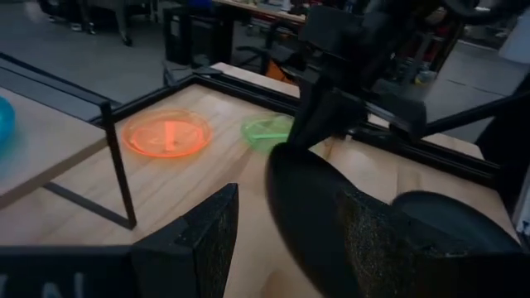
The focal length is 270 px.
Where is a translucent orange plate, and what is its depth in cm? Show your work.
Position in the image: (162, 133)
Edge pixels: (122, 134), (211, 134)
Span in pixels = 211 - 122 = 89 px
Actual span: about 16.1 cm
Distance = focal length * actual span / span in pixels = 270 * 16.1 / 89 = 48.8 cm
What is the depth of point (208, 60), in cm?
288.8
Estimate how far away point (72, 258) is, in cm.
3.4
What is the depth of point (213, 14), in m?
2.848
